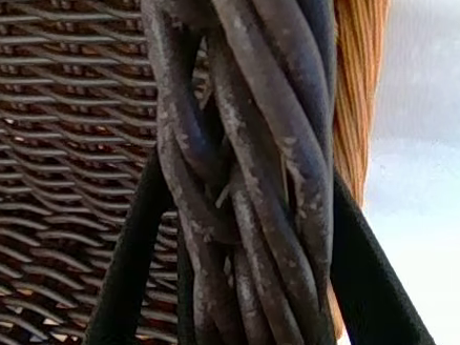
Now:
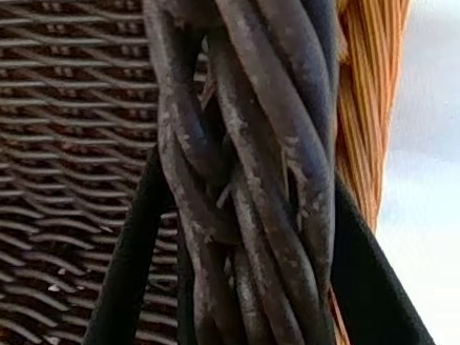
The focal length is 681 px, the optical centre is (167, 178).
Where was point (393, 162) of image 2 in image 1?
[418, 154]
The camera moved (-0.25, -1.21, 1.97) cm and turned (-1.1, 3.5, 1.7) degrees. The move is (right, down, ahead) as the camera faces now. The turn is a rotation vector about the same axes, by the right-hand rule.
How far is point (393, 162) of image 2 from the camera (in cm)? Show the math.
In image 1: (418, 154)
Lens distortion: small
With the camera's turn undone = (418, 154) rotated by (1.1, -3.5, -1.7) degrees = (371, 135)
Shift in y = 135 - 162 = -27 px
Pixels from centre = 135 - 178 = -43 px
Depth = (focal length × move down - pixels from centre × move ahead) / shift = (681 × (-1.21) - (-43) × 1.97) / (-27) = (-824.01 - (-84.71)) / (-27) = -739.3 / (-27) = 27.4 cm
